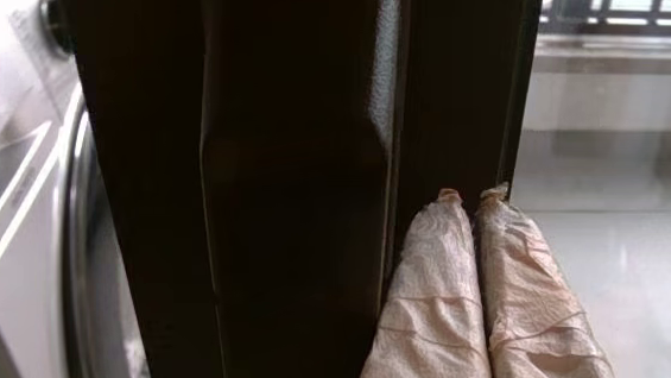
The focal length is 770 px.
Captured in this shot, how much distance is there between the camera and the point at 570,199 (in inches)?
81.19

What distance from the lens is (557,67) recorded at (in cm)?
217.5

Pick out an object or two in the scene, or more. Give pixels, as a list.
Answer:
- short dark bar handle [293,184]

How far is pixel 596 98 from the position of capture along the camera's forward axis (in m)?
2.232

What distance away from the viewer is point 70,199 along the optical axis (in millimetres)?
759

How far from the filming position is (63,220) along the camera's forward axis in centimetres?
74.7

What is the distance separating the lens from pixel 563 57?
7.090ft
